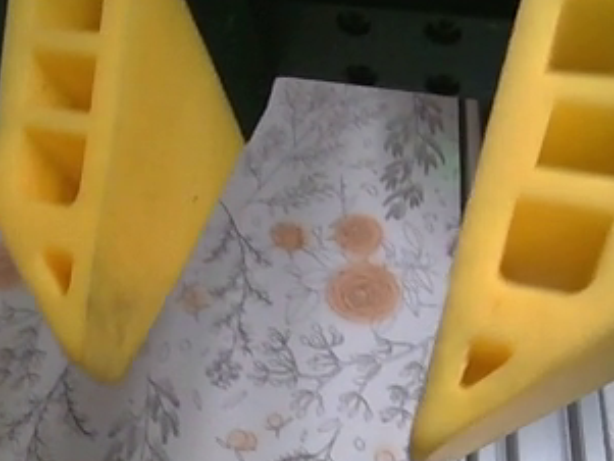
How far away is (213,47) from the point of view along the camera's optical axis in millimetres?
137

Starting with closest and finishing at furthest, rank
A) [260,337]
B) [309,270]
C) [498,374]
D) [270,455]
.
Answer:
[498,374] → [270,455] → [260,337] → [309,270]

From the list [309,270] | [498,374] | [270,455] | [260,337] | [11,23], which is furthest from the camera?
[309,270]

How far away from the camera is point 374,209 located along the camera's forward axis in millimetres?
469

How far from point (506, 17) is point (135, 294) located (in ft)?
0.252

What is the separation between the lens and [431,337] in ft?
1.349

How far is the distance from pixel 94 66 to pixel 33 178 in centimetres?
1.8

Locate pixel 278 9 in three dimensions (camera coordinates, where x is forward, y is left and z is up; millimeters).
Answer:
(151, 6, 40)

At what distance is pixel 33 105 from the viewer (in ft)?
0.365

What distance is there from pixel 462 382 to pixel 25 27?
76mm

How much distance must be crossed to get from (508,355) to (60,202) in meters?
0.068

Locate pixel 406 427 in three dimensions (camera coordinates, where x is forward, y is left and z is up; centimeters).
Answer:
(37.7, -4.7, -9.4)

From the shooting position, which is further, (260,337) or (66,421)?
(260,337)

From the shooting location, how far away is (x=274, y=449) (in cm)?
36.8

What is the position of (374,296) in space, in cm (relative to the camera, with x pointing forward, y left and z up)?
(42.8, -3.5, -3.6)

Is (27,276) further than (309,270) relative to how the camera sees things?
No

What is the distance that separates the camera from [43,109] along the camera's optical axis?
0.363 ft

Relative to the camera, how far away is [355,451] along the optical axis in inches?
14.49

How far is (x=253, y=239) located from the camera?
0.453 m

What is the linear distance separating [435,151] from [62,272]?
1.343 feet

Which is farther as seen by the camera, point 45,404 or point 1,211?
point 45,404

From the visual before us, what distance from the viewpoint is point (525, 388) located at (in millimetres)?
91

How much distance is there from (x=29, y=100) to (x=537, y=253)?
7.1 cm
